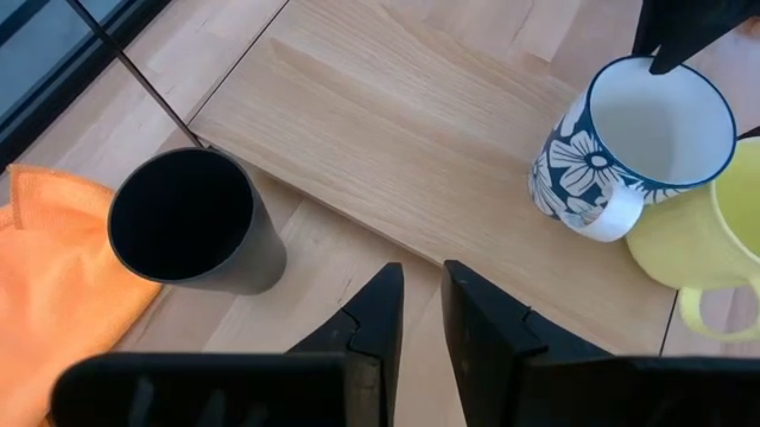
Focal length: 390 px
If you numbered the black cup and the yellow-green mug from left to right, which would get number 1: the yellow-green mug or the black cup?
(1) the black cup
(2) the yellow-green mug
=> 1
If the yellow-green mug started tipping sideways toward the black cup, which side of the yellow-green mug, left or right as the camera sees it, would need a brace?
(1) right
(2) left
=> 2
